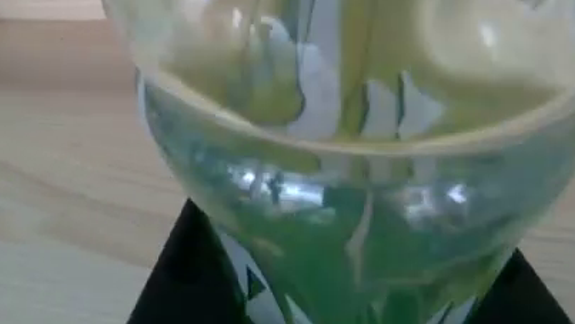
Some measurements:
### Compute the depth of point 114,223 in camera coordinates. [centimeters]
approximately 26.7 cm

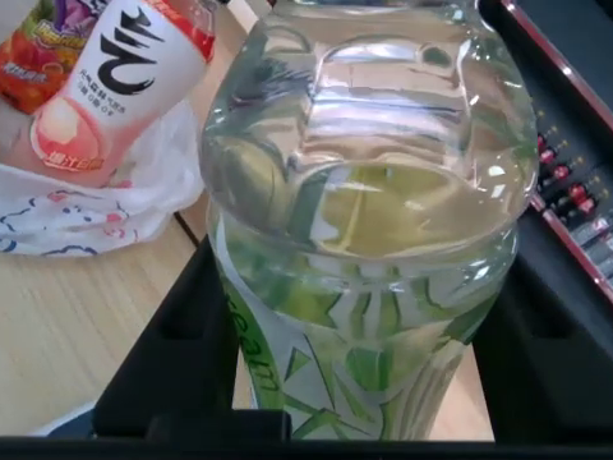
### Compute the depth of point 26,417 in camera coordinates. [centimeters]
approximately 22.7 cm

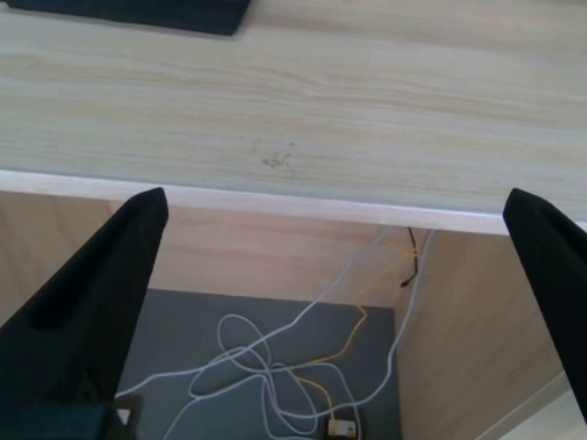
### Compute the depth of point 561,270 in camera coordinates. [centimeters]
approximately 10.3 cm

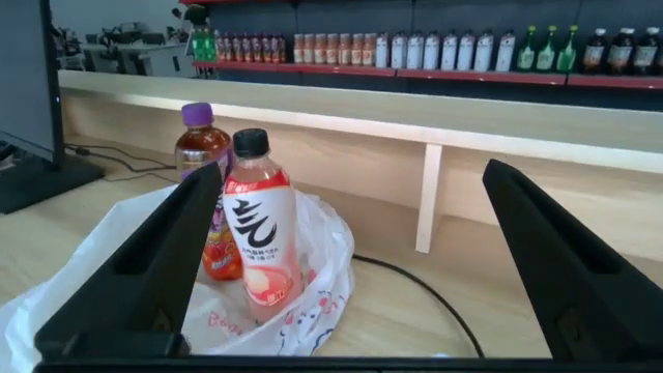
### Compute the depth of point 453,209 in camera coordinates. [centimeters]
approximately 52.6 cm

